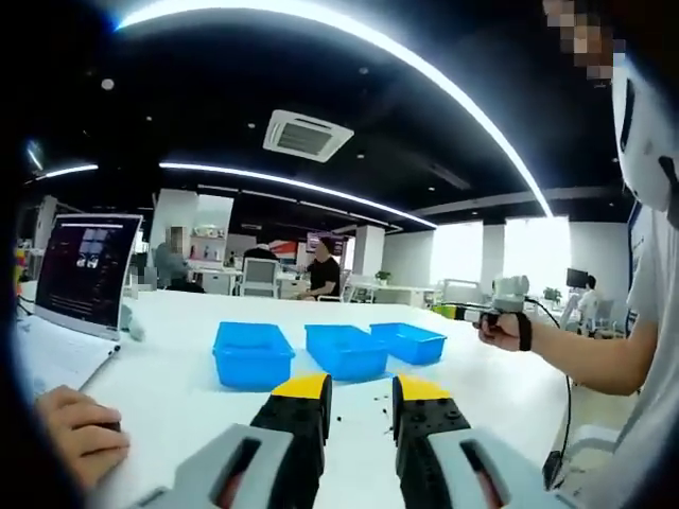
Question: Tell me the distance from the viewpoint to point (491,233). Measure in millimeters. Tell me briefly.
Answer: Measured from the camera, point (491,233) is 4221 millimeters away.

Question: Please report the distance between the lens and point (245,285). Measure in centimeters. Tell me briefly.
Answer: Measured from the camera, point (245,285) is 244.7 centimeters away.

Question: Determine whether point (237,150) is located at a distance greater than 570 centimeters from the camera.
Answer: no

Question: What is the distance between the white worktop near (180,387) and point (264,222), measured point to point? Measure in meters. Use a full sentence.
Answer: In the real scene, the white worktop near (180,387) and point (264,222) are separated by 5.262 meters, point to point.

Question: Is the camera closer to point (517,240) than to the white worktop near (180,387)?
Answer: no

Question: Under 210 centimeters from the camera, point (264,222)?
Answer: no

